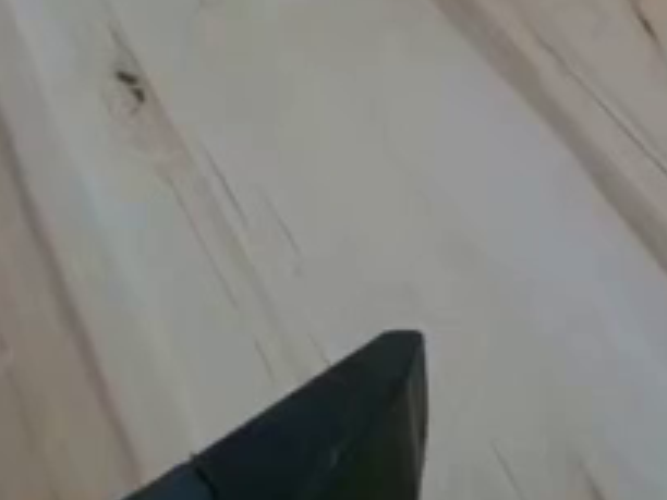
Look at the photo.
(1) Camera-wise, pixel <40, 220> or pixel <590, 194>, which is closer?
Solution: pixel <590, 194>
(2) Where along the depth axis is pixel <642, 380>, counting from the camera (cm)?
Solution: 13.8
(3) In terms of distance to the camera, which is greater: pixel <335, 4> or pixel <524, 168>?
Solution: pixel <335, 4>
